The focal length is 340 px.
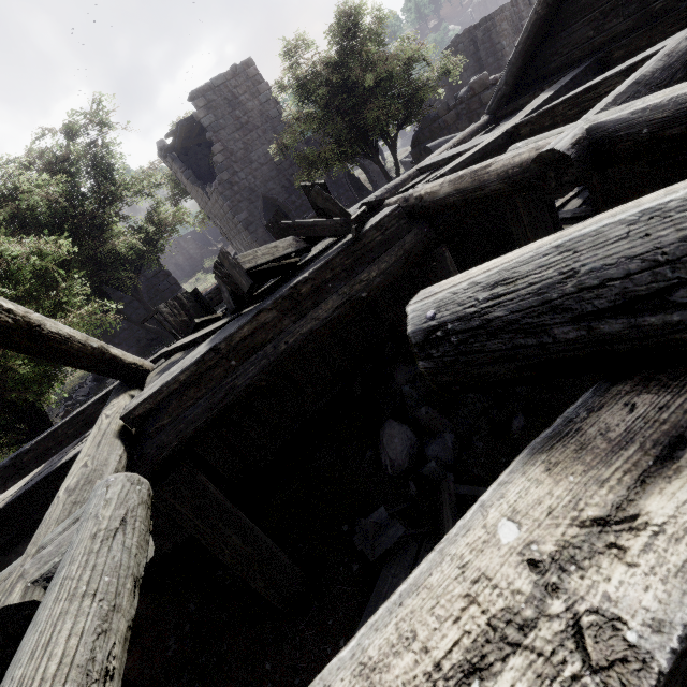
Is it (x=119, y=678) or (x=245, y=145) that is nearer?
(x=119, y=678)

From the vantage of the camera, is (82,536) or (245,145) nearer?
(82,536)

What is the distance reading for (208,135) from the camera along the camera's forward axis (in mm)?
17922

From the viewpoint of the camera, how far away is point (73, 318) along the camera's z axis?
652cm

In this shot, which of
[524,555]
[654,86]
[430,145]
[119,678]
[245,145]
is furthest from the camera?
[245,145]

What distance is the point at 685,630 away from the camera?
531 mm

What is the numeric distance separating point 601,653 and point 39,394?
9259 millimetres

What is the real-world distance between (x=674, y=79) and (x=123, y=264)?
14.0 metres

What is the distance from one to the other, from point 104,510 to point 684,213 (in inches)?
111

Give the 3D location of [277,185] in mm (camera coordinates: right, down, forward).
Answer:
(-3820, -9161, 19875)

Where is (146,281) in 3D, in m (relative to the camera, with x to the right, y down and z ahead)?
(-10.04, -3.15, 17.52)

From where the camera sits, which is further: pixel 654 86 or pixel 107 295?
pixel 107 295

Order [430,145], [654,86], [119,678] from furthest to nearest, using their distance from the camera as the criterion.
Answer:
[430,145] → [654,86] → [119,678]

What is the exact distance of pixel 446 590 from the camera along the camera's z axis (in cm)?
74

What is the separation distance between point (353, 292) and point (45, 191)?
9889 millimetres

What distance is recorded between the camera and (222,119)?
18156 millimetres

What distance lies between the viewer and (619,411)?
2.79ft

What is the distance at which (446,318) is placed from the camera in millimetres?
1120

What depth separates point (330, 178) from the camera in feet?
73.6

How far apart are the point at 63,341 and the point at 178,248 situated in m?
51.6

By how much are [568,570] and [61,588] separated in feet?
6.61

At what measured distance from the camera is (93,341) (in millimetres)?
4277

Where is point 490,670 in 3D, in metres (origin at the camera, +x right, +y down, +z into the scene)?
(0.26, 0.57, 0.60)
